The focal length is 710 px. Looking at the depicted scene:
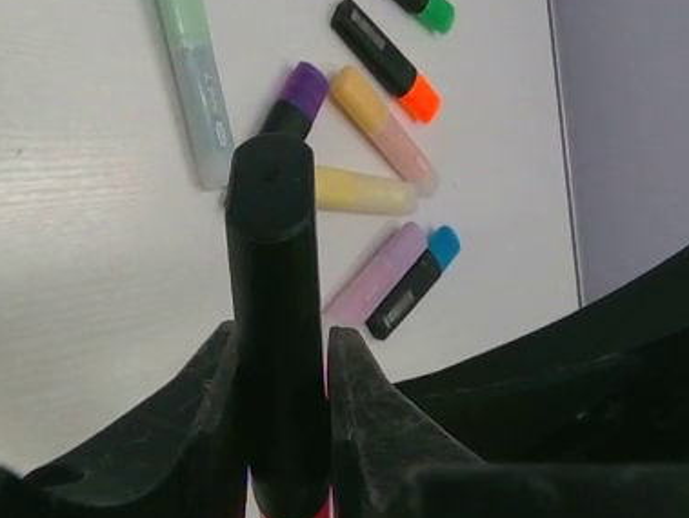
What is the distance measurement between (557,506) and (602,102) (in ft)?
2.51

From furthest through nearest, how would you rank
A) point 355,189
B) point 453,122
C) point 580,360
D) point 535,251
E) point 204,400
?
point 535,251
point 453,122
point 355,189
point 580,360
point 204,400

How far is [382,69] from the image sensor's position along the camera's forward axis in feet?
1.57

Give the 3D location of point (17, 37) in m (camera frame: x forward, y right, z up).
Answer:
(0.305, -0.143, 0.097)

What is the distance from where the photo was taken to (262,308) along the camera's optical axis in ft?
0.34

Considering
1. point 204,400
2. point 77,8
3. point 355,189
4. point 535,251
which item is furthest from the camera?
point 535,251

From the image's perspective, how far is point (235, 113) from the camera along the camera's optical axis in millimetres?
395

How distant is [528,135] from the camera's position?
647 millimetres

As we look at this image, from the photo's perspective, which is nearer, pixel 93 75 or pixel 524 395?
pixel 524 395

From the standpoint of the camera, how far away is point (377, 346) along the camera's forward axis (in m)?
0.47

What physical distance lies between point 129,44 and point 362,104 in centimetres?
15.8

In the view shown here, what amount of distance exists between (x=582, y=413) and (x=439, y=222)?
0.38 metres

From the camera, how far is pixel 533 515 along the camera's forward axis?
0.03m

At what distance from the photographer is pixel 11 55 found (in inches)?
11.91

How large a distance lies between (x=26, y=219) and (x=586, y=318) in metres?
0.24

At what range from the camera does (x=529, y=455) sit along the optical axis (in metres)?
0.18

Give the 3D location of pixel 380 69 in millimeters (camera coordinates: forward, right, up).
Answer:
(478, 24, 127)

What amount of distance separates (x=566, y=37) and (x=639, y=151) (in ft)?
0.47

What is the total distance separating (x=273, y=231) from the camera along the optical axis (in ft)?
0.31

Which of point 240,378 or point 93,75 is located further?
point 93,75

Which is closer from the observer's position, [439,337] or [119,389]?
[119,389]

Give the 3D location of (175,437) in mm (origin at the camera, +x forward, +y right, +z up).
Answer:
(86, -21, -22)

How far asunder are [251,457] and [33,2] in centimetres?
29.0
